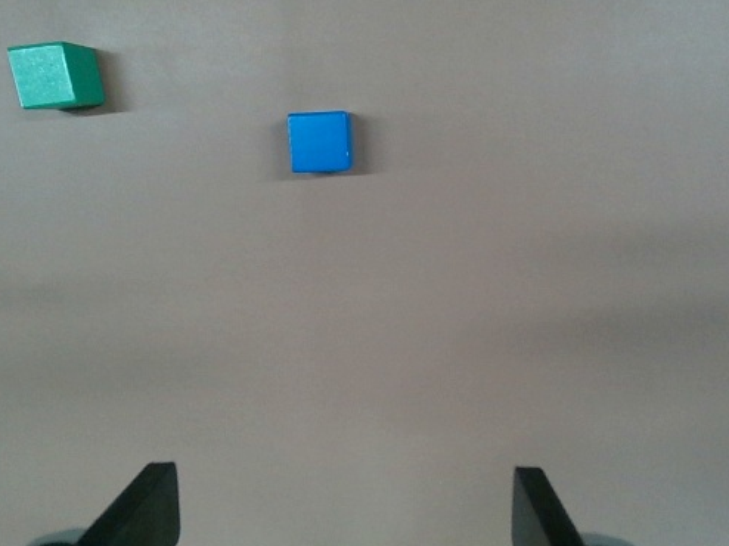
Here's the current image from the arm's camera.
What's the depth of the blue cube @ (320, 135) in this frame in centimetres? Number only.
48.8
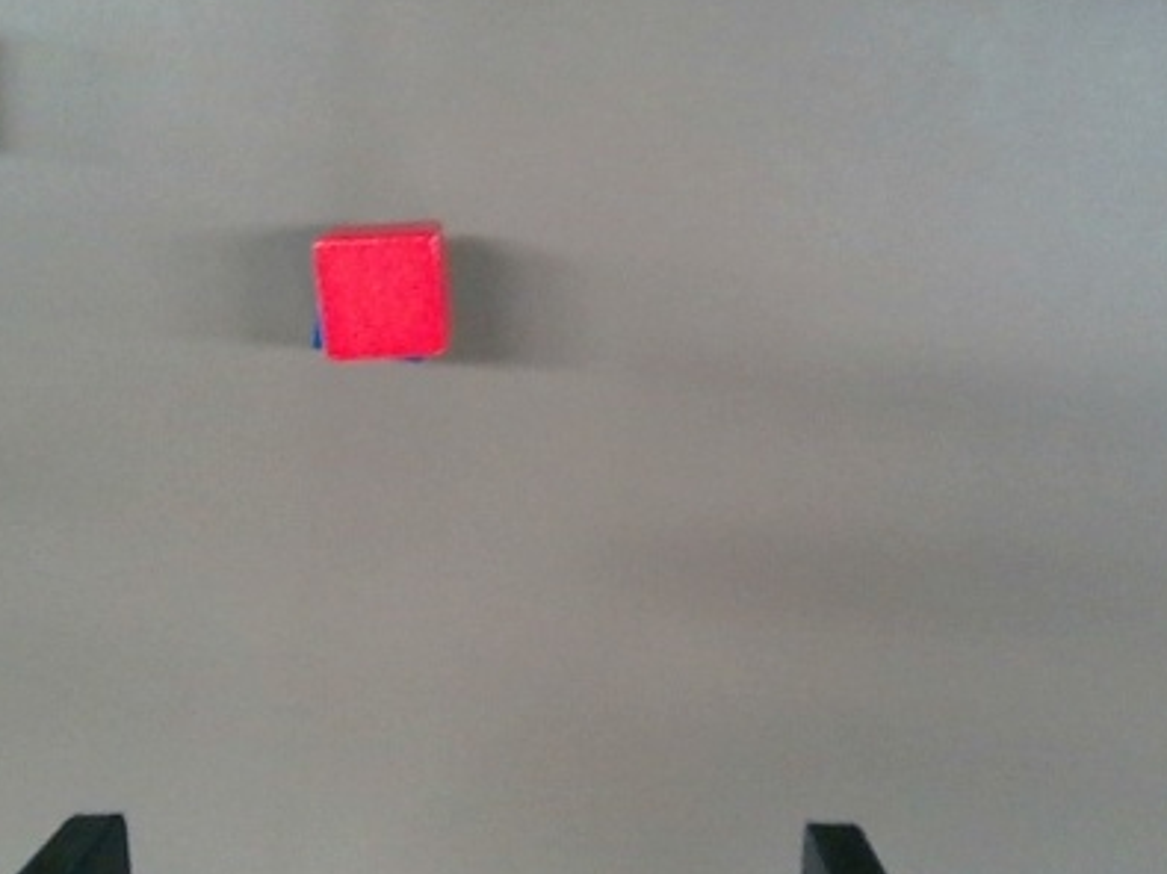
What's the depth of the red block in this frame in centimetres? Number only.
48.9
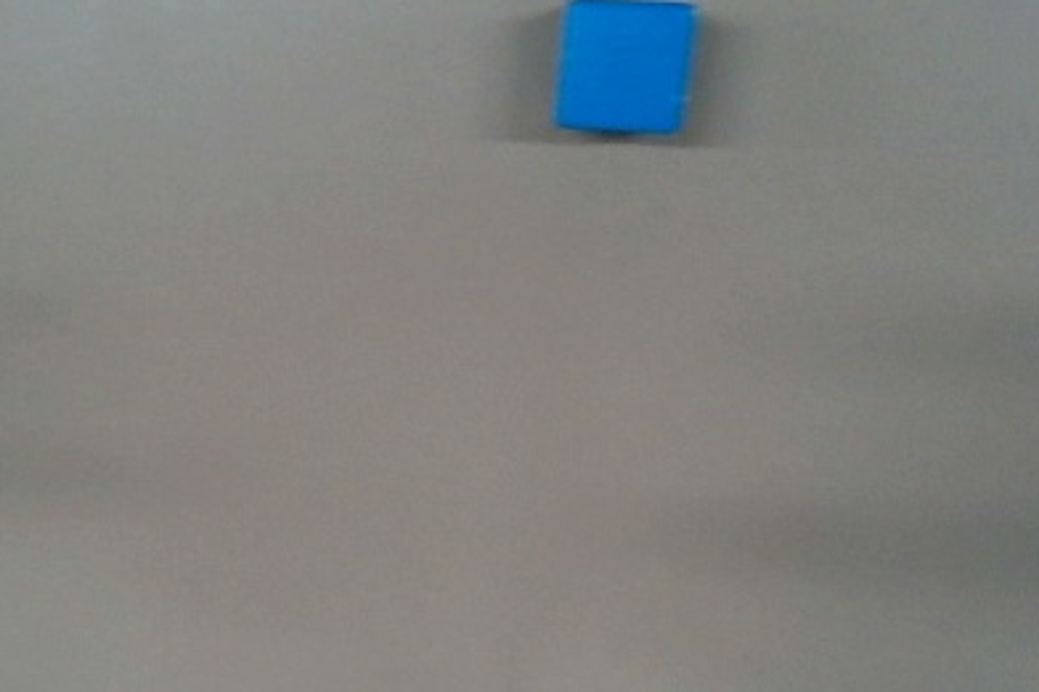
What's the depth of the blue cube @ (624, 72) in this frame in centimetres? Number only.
41.8
